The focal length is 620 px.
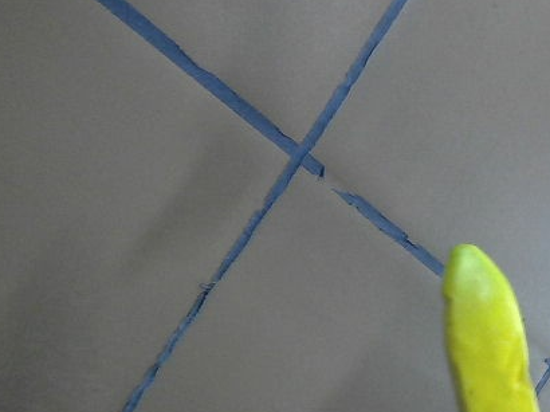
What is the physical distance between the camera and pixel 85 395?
39.9cm

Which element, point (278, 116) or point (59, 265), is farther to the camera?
point (278, 116)

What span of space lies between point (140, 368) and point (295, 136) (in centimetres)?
18.7

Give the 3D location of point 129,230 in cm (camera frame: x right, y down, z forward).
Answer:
(-8.9, 1.5, 38.9)

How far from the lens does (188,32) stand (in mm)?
380

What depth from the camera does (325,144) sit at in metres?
0.441

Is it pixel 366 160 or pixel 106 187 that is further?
pixel 366 160

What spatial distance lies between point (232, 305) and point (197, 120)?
0.130 meters

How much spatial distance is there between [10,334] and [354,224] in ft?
0.803

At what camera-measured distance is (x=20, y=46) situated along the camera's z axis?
1.119ft

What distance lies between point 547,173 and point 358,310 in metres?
0.222

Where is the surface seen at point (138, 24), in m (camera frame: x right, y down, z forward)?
(-0.077, -0.103, 0.366)

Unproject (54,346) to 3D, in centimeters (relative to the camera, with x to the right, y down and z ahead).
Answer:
(-13.4, 8.6, 38.3)

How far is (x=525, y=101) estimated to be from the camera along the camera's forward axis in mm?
521

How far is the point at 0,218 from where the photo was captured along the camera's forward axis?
35.4 centimetres

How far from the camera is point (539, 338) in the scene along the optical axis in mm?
606

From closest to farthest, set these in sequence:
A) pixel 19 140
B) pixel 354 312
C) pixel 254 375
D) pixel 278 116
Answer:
pixel 19 140
pixel 278 116
pixel 254 375
pixel 354 312

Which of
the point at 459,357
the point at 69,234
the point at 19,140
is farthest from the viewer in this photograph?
the point at 69,234

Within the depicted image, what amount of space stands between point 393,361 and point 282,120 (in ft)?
0.768

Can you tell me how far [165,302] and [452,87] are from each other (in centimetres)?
26.9

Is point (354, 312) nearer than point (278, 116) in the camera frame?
No

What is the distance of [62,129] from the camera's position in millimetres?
359

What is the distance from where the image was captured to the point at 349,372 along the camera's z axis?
499 millimetres
